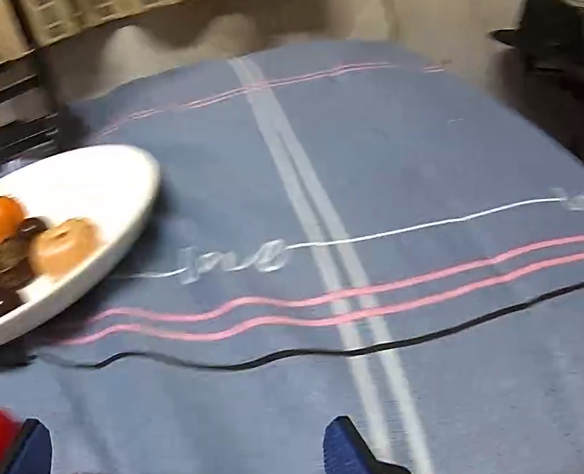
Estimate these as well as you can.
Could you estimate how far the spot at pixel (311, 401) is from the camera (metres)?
I'd say 0.164 m.

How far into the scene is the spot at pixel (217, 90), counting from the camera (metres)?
The camera is 0.481 m from the spot at pixel (217, 90).

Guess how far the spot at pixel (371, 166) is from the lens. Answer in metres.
About 0.296 m.

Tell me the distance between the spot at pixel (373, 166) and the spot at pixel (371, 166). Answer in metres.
roughly 0.002 m

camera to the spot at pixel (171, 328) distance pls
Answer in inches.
Its depth is about 8.2 in.

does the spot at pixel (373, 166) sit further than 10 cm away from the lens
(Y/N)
Y

